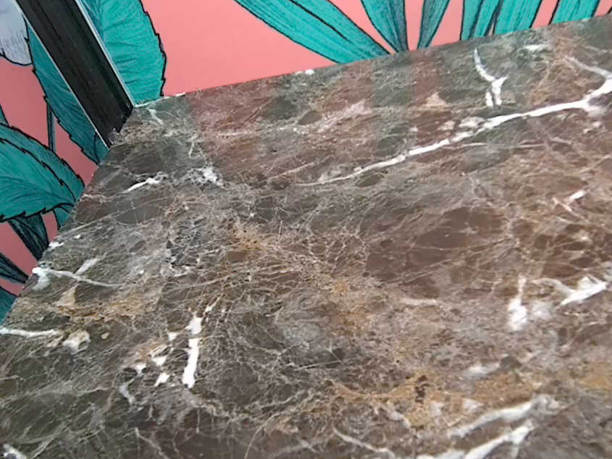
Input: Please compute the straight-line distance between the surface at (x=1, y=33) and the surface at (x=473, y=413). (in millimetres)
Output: 425
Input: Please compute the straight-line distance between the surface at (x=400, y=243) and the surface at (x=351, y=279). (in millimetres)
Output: 31
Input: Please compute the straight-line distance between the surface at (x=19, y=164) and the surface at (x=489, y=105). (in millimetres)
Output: 350
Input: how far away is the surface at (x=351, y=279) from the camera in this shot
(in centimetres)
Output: 23.8
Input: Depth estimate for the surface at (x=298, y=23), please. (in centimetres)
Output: 42.5
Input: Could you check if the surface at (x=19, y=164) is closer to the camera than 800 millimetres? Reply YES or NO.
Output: YES
